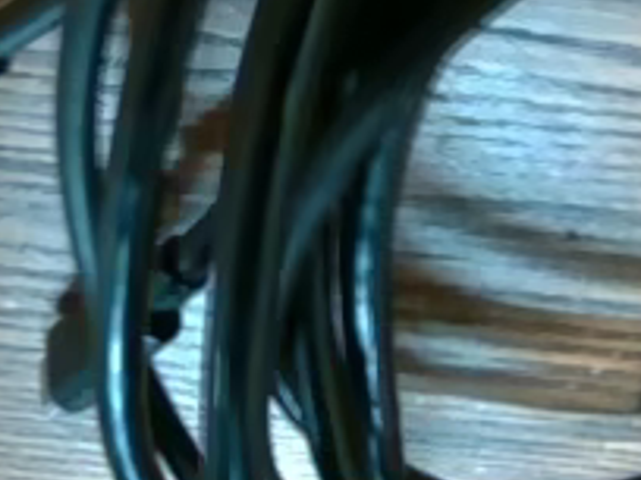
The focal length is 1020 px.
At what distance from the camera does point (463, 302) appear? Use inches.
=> 4.9 in or so.
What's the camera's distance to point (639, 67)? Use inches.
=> About 3.9 in.
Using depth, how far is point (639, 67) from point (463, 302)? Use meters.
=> Roughly 0.037 m in a straight line.
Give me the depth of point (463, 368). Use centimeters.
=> Around 13.2 cm.
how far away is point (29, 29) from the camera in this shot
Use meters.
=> The camera is 0.096 m from point (29, 29).
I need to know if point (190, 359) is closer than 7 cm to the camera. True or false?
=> False.
